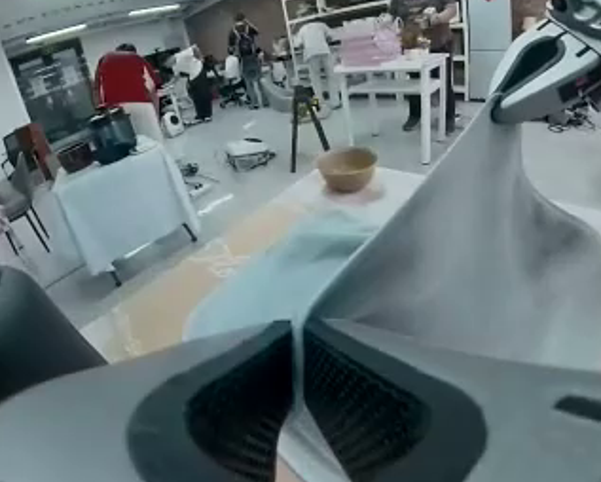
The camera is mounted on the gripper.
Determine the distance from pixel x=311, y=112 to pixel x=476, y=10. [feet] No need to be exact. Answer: around 8 ft
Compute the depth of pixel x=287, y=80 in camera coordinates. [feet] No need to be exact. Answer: around 14 ft
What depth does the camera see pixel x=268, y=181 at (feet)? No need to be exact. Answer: around 7 ft
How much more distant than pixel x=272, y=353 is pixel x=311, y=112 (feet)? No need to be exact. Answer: around 6 ft
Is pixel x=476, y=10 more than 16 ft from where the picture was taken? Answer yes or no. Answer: no
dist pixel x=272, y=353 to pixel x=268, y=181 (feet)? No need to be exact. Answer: around 7 ft
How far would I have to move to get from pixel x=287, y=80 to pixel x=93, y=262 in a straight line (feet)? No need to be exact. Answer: around 14 ft
